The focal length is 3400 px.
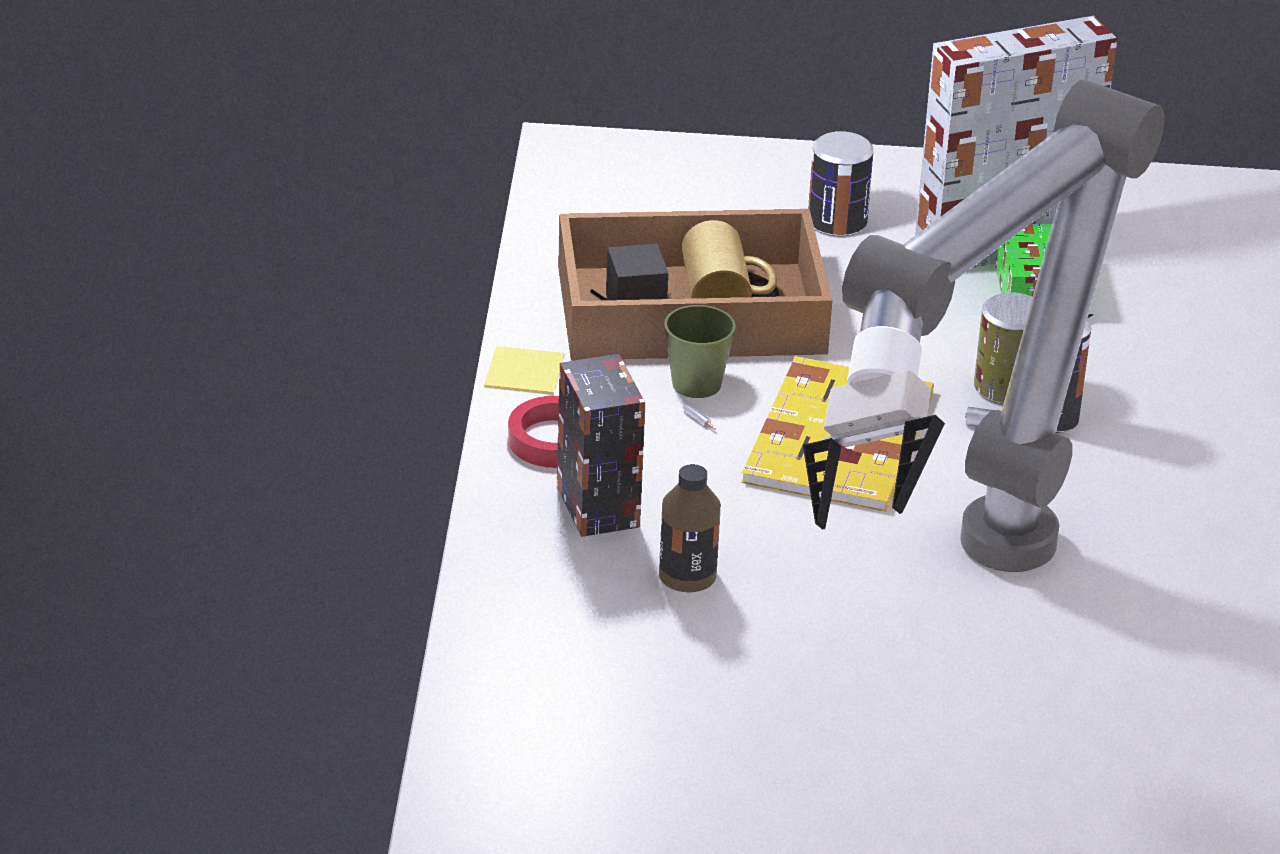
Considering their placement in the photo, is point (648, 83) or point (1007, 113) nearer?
point (1007, 113)

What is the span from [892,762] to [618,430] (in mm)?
477

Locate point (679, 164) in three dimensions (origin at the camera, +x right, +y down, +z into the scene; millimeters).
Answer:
(50, -331, 4281)

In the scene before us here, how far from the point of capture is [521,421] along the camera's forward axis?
377.7cm

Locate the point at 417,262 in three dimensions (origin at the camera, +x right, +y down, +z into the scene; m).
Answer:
(-0.362, -0.267, 5.518)

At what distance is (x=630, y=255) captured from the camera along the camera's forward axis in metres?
3.967

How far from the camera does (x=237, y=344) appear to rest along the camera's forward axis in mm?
5308

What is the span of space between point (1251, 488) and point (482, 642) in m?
0.893

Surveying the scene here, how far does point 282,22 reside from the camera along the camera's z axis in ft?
20.195

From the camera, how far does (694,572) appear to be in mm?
3557

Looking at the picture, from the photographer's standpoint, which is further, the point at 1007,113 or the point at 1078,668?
the point at 1007,113

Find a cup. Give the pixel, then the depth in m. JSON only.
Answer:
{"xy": [698, 348], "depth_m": 3.810}

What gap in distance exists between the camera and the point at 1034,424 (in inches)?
139.67

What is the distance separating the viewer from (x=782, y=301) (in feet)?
12.782

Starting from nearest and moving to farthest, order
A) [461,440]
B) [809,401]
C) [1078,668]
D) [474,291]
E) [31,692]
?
[1078,668]
[809,401]
[31,692]
[461,440]
[474,291]

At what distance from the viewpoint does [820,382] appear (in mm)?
3873

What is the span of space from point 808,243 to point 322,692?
1.060 metres

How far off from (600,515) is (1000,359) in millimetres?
522
